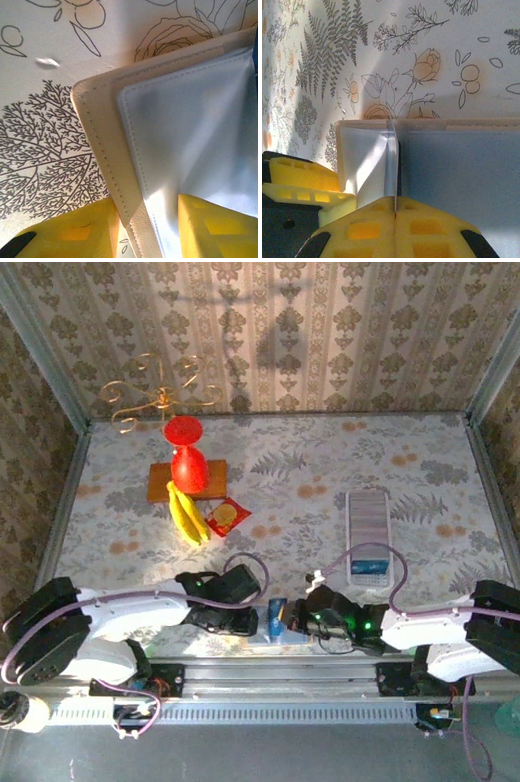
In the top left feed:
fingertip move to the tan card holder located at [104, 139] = left: 2 cm, up: 4 cm, back: 1 cm
